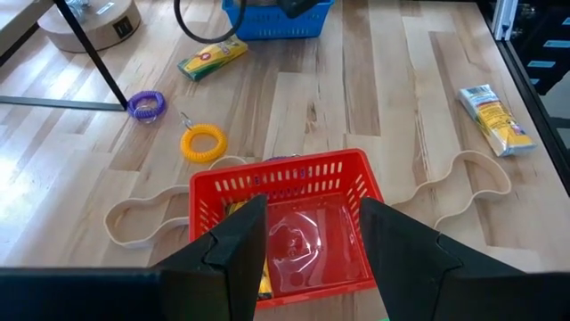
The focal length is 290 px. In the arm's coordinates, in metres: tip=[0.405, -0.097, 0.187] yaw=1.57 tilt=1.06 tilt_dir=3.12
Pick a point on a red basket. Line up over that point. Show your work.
Red basket: at (285, 193)
Where the gripper would land: (297, 296)
Error right in the image ≈ -0.008 m
Error up in the image ≈ 0.104 m
Image right, in the arm's axes = (cos(yaw), sin(yaw)) = (cos(1.57), sin(1.57)) = (0.001, 1.000)
Image up, in the arm's axes = (-sin(yaw), cos(yaw)) = (-1.000, 0.001)
Move = error right * image right + error up * image up = -0.008 * (0.001, 1.000) + 0.104 * (-1.000, 0.001) = (-0.104, -0.008) m
Target = tip + move = (0.405, -0.097) + (-0.104, -0.008) = (0.301, -0.105) m
Distance to move = sqrt((-0.104)^2 + (-0.008)^2) = 0.104 m
Lined up before the move (within 0.02 m)? 0.104 >= 0.02, so no
